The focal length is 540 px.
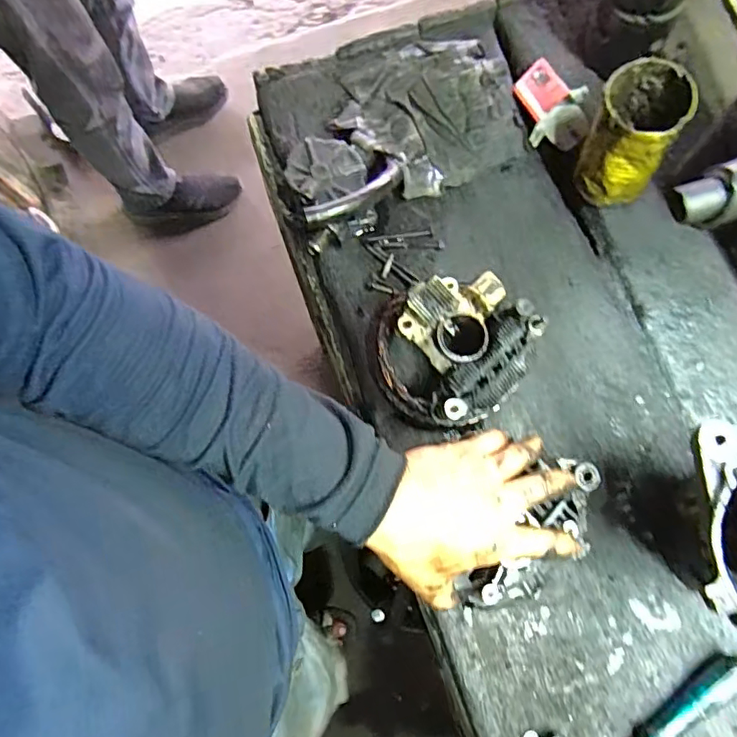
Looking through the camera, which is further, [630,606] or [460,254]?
[460,254]

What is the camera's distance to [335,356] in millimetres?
581

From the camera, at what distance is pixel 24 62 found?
95.7 centimetres

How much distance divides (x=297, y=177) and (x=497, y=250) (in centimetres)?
20.9

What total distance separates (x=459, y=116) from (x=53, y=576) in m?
0.552

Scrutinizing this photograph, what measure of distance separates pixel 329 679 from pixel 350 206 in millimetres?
551

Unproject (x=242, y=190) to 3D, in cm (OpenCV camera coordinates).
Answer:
(-33.4, -47.9, 154.3)

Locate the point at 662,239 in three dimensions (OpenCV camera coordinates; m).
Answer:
(0.302, -0.131, 0.538)

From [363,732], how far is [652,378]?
3.530ft

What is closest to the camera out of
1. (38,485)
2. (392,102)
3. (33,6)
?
(38,485)

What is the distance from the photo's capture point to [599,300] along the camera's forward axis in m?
0.533

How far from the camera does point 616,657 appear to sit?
0.444 metres

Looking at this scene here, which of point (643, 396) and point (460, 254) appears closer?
point (643, 396)

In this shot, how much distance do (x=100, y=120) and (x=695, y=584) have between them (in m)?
1.203

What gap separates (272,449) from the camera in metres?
0.330

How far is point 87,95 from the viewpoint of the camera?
1021 mm

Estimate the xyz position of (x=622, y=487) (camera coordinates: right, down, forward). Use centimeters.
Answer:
(24.2, 11.3, 48.6)

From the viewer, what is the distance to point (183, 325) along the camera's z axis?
32.8 centimetres

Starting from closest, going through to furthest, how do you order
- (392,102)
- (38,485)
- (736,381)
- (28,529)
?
(28,529) → (38,485) → (736,381) → (392,102)

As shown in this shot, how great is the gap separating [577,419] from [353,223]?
29.7 centimetres

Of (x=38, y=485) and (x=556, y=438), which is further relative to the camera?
(x=556, y=438)

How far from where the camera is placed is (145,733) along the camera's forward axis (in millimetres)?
224

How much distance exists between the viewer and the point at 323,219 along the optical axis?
0.495 metres
